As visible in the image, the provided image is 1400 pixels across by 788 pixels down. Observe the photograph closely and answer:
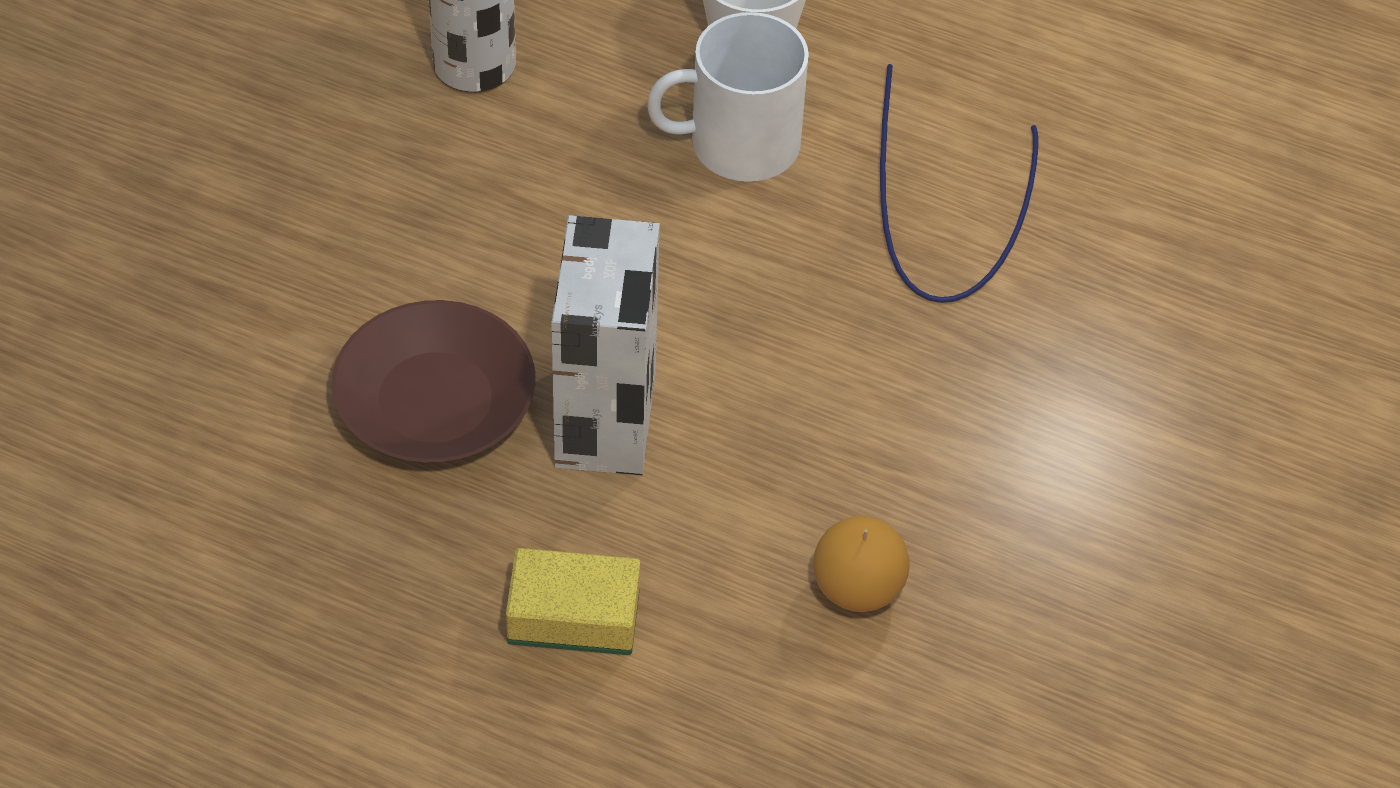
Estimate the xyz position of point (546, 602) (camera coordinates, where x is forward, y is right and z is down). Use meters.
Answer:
(1.841, -0.103, 0.140)

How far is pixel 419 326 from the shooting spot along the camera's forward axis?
2.01 metres

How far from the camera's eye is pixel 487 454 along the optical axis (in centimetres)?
196.0

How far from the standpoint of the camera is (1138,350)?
203.4 centimetres

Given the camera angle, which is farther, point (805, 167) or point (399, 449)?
point (805, 167)

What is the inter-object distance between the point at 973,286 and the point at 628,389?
32.6cm

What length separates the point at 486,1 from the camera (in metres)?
2.09

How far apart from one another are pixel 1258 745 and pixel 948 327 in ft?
1.31

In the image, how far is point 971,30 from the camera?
2.23 metres

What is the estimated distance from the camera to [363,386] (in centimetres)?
198.1

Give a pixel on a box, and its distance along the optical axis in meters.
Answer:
(605, 344), 1.834 meters

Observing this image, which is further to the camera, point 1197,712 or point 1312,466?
point 1312,466

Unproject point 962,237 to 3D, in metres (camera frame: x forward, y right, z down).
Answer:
(2.095, 0.201, -0.120)

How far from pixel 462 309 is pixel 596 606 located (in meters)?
0.28

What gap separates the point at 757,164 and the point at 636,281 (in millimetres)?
297

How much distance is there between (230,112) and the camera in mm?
2150

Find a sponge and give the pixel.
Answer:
(573, 601)

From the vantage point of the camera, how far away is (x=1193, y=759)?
71.96 inches
